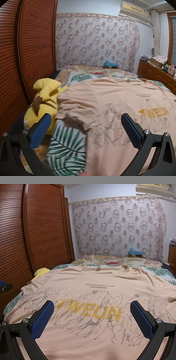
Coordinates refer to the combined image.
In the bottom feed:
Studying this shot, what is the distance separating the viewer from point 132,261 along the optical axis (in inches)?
49.68

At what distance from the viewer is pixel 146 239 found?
5.426ft

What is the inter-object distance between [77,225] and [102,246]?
87.1cm

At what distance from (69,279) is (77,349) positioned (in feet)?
1.015

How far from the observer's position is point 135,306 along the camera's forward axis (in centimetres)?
9.1

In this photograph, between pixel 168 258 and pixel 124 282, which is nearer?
pixel 124 282

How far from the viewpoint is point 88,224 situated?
205.9 centimetres

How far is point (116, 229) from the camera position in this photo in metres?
1.879

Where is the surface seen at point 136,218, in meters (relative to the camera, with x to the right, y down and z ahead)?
(1.039, -1.197, 1.563)

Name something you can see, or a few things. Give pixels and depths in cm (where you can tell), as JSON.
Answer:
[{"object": "leaf-print bed cover", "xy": [170, 271]}, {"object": "peach T-shirt", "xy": [92, 281], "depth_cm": 37.4}, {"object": "yellow lettering", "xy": [91, 311], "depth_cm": 23.1}]

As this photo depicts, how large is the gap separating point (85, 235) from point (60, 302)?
219.7cm

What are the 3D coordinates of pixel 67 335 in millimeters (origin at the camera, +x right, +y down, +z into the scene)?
(-48, 141, 168)

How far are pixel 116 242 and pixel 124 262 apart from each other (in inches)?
36.32

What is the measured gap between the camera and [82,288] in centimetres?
33.6

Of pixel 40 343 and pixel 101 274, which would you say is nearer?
pixel 40 343

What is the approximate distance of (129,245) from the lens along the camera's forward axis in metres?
1.893

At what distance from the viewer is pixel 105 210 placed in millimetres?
1756

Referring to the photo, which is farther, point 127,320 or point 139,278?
point 139,278
